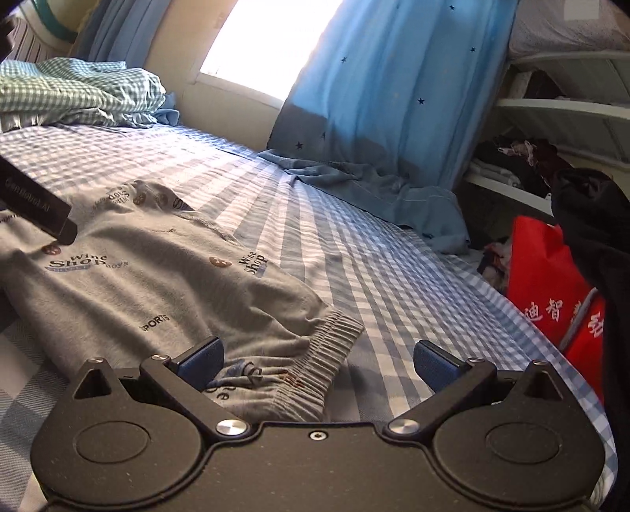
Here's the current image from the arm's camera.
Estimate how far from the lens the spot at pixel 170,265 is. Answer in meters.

About 0.187 m

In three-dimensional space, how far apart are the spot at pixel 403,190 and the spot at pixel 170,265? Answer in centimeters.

About 129.1 cm

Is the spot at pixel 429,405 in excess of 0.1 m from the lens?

No

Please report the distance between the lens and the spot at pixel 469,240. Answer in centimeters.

About 104.1 cm

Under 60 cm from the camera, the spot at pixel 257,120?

No

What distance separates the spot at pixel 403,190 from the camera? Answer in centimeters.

About 131.5 cm

